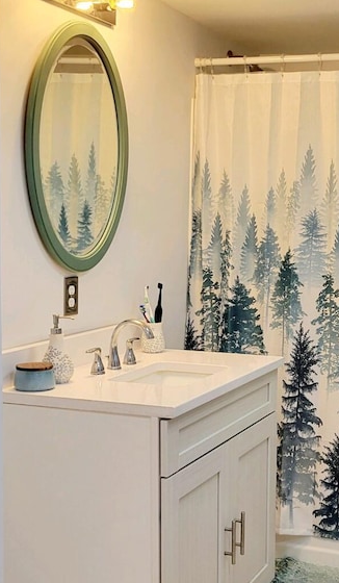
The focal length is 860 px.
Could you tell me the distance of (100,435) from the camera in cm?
232

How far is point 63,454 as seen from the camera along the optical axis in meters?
2.38

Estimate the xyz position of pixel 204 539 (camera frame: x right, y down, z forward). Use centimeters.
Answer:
(10, 73, 251)

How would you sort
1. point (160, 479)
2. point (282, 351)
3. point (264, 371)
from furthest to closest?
point (282, 351)
point (264, 371)
point (160, 479)

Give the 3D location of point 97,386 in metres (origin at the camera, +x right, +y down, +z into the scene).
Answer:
(-0.21, 0.28, 2.52)

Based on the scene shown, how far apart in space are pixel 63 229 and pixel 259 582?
140 cm

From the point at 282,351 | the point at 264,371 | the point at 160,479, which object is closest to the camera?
the point at 160,479

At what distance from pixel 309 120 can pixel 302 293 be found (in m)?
0.68

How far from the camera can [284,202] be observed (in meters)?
3.42

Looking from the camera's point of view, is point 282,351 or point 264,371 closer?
point 264,371

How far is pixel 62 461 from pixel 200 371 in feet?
2.37

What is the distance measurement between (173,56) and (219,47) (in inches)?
21.6

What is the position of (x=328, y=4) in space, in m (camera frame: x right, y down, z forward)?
(0.60, -1.09, 3.21)

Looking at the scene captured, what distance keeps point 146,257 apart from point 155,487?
1.20m

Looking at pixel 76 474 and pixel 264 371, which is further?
pixel 264 371

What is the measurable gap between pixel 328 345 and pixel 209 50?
1410 mm

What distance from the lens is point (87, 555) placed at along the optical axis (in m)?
2.36

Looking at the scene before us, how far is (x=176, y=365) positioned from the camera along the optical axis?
3014 mm

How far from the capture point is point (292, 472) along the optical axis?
3.45m

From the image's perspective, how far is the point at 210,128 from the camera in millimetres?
3528

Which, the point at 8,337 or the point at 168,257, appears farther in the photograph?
the point at 168,257

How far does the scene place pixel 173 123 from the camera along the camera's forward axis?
3.44m

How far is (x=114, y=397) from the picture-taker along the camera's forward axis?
2366 mm
